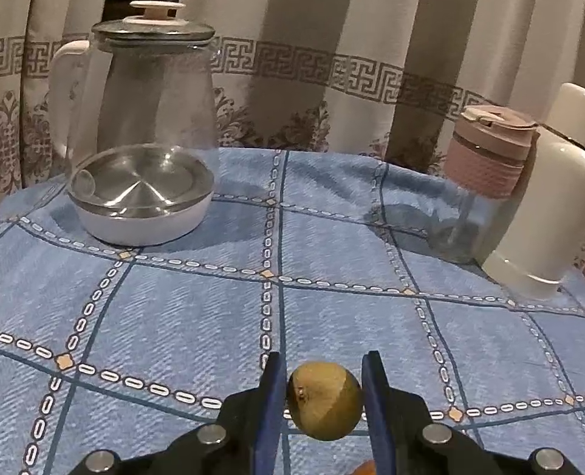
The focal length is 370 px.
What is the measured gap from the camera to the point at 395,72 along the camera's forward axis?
1.356 feet

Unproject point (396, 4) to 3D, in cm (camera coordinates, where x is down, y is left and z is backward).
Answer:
(-28.3, -11.7, -37.3)

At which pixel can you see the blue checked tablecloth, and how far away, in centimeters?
(146,328), 23.1 centimeters

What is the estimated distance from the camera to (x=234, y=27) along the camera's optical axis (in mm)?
429

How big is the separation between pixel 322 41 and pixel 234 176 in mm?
224

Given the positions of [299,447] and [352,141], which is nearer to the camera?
[299,447]

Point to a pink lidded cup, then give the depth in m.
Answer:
[492, 152], 0.324 m

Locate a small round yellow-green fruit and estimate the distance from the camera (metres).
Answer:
(325, 409), 0.110 metres

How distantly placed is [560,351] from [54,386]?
41.3cm

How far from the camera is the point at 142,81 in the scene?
10.81 inches

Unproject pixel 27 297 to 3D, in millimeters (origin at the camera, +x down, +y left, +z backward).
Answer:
(38, 192, -217)

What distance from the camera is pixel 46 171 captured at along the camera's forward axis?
0.46 meters

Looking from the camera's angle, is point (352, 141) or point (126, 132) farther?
point (352, 141)

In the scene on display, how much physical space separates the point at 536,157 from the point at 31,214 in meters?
0.51

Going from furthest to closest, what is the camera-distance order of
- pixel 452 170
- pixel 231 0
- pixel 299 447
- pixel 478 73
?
pixel 478 73, pixel 231 0, pixel 452 170, pixel 299 447

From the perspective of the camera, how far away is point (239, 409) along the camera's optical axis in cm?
8.9

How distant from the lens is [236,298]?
277 mm

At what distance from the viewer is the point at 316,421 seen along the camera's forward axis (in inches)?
4.33

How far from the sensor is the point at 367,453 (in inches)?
7.22

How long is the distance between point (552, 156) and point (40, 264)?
19.16 inches
